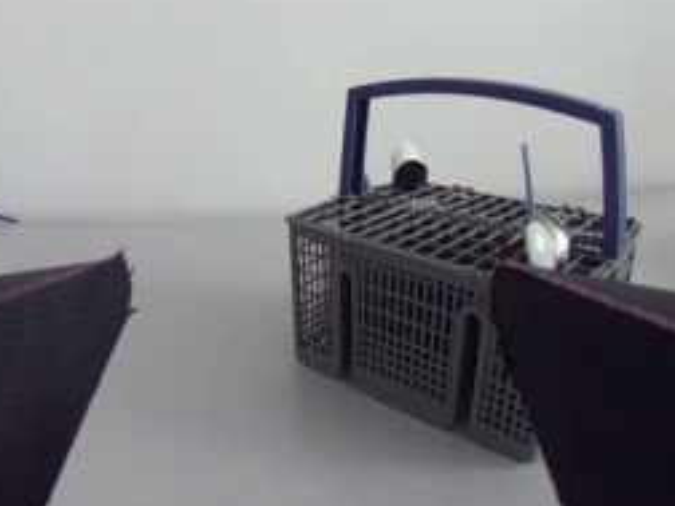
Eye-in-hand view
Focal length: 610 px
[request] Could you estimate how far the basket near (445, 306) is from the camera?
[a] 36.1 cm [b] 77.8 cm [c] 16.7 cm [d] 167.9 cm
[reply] a
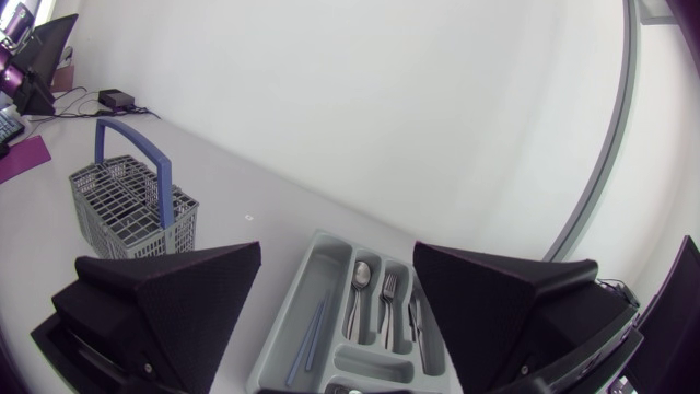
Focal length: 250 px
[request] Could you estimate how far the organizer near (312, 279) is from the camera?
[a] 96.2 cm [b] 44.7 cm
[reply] b
